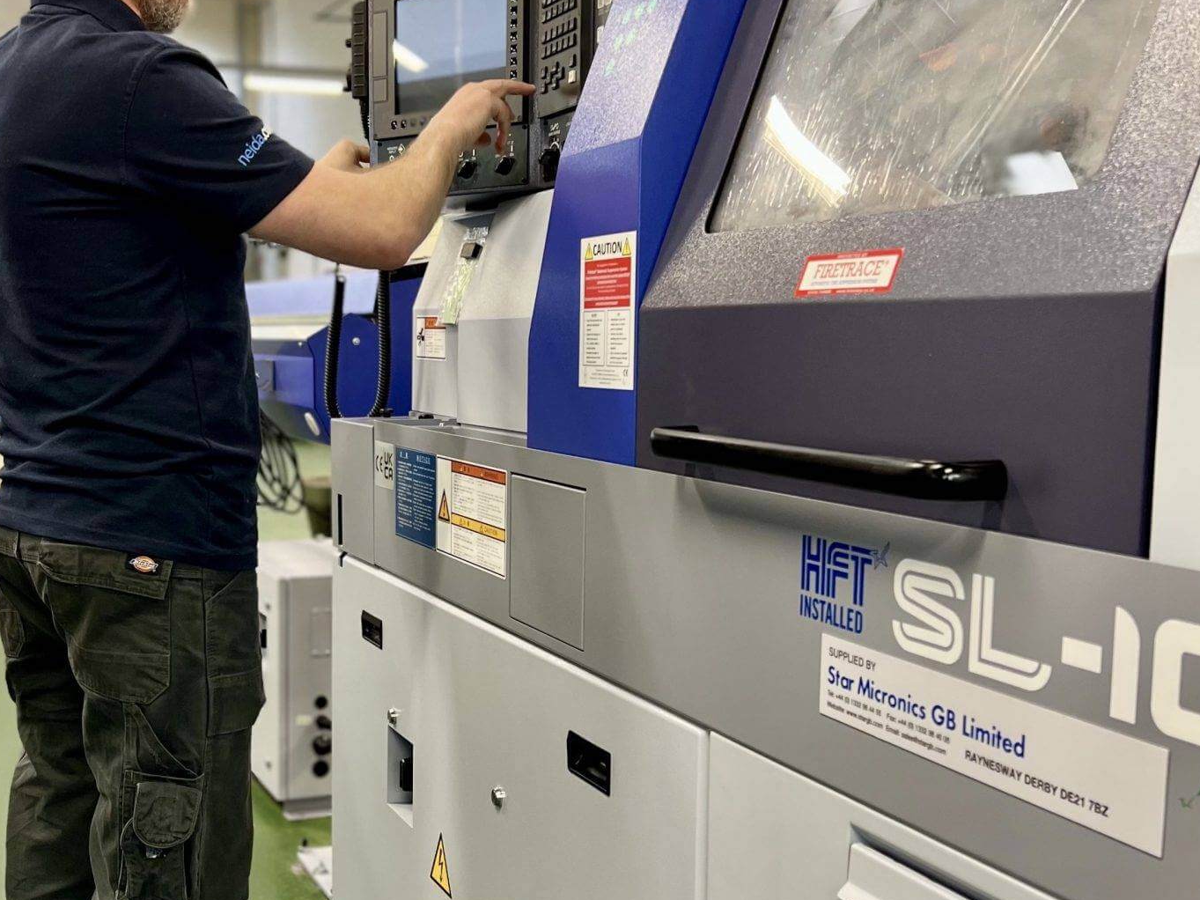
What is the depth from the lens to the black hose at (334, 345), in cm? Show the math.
Edge pixels: (337, 269), (331, 419)
Real size across the line of sight ≈ 23.0 cm
Apparent size = √((337 − 331)² + (419 − 269)²) = 150 px
Focal length ≈ 1260 px
Depth = focal length × real size / apparent size = 1260 × 23.0 / 150 = 193.2 cm
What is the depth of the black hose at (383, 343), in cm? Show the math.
Edge pixels: (384, 270), (380, 417)
Real size across the line of sight ≈ 21.1 cm
Apparent size = √((384 − 380)² + (417 − 270)²) = 147 px
Depth = focal length × real size / apparent size = 1260 × 21.1 / 147 = 180.9 cm
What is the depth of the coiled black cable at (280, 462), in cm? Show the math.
Edge pixels: (267, 415), (267, 509)
Real size across the line of sight ≈ 28.0 cm
Apparent size = 509 − 415 = 94 px
Depth = focal length × real size / apparent size = 1260 × 28.0 / 94 = 375.3 cm
